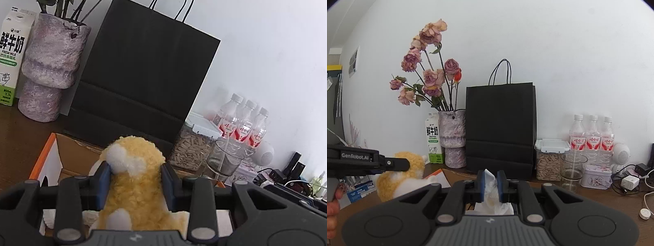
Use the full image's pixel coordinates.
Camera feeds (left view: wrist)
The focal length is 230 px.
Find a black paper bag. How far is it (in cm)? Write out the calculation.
Location: (148, 77)
Opposite edges: (86, 62), (191, 106)
Size in pixels = √((191 - 86)² + (106 - 62)²) = 114 px
Actual size ≈ 25.4 cm
Depth = focal length × actual size / size in pixels = 230 × 25.4 / 114 = 51.2 cm
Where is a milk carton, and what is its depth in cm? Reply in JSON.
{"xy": [8, 62], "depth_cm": 47.1}
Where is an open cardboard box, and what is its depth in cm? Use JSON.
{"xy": [53, 157], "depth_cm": 33.2}
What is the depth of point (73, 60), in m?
0.49
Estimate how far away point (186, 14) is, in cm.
55.6
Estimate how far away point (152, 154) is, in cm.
13.7
